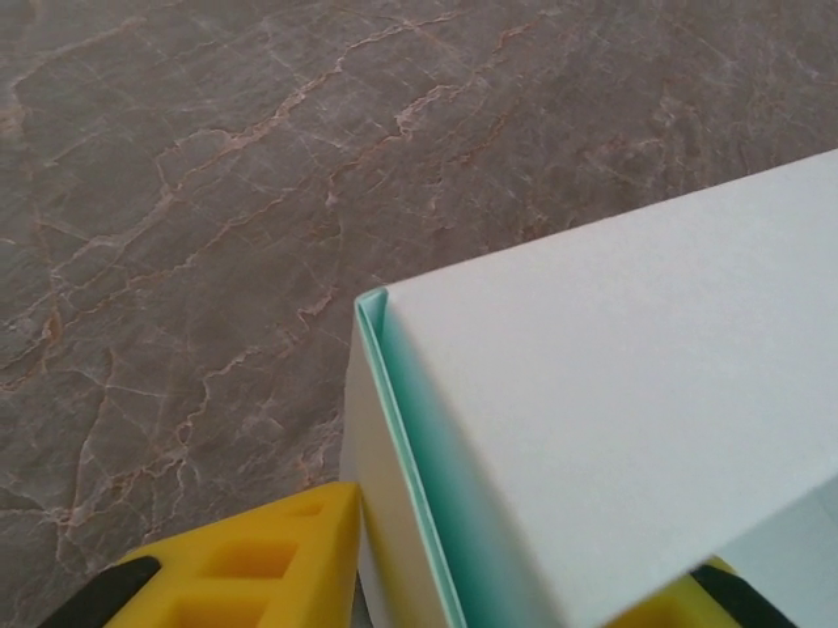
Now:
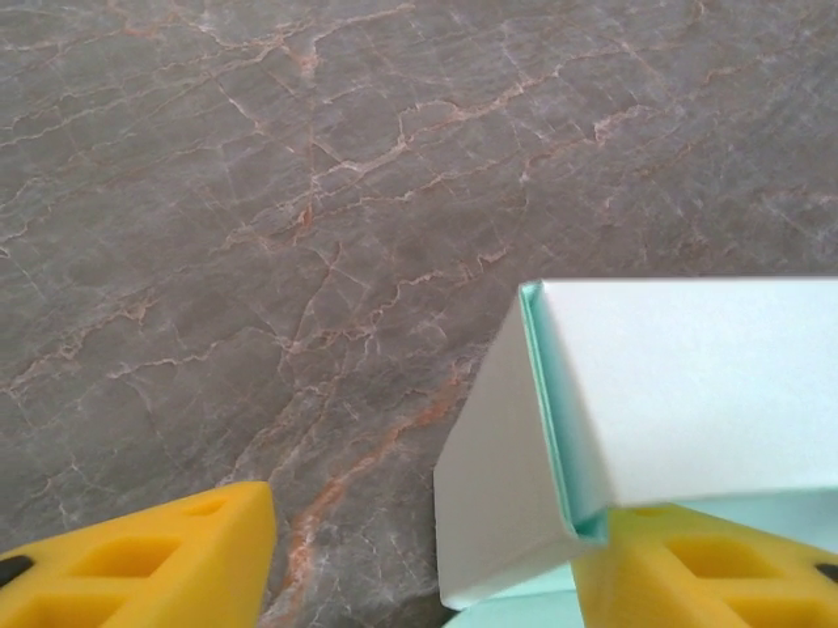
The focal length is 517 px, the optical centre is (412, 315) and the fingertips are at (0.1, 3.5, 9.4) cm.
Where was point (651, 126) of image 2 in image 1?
[457, 105]
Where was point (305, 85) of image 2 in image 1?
[12, 148]
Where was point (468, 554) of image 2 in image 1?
out of view
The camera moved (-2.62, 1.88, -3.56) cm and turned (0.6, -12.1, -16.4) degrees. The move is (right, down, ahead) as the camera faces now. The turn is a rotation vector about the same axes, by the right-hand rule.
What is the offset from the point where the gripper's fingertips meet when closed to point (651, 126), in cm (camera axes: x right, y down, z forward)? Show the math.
Match in image 1: (457, 105)
Lens distortion: small, but the shift is too small to rely on once the turn is undone
Depth by eye ≈ 24.9 cm
Right of the camera = (x - centre x) * depth / focal length = (651 - 412) * 24.9 / 517 = 11.5 cm
Down from the camera = (y - centre y) * depth / focal length = (126 - 315) * 24.9 / 517 = -9.1 cm
Offset = (right, down, depth) - fingertips = (11.5, -9.1, 24.9) - (0.1, 3.5, 9.4) = (11.4, -12.6, 15.5) cm
Between the fingers? no
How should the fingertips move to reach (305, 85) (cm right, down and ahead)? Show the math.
Match in image 1: (12, 148)
Lens distortion: small
Corrected for the turn = (12, 148) rotated by (-0.6, 12.1, 16.4) degrees = (216, 93)
Shift in x = 216 - 305 = -89 px
Pixels from centre = 216 - 412 = -196 px
Depth = (focal length * move right - pixels from centre * move ahead) / shift = (517 * (-2.62) - (-196) * (-3.56)) / (-89) = (-1354.54 - 697.76) / (-89) = -2052.3 / (-89) = 23.1 cm
Right of the camera = (x - centre x) * depth / focal length = (305 - 412) * 23.1 / 517 = -4.8 cm
Down from the camera = (y - centre y) * depth / focal length = (85 - 315) * 23.1 / 517 = -10.3 cm
Offset = (right, down, depth) - fingertips = (-4.8, -10.3, 23.1) - (0.1, 3.5, 9.4) = (-4.9, -13.8, 13.7) cm
Between the fingers? no
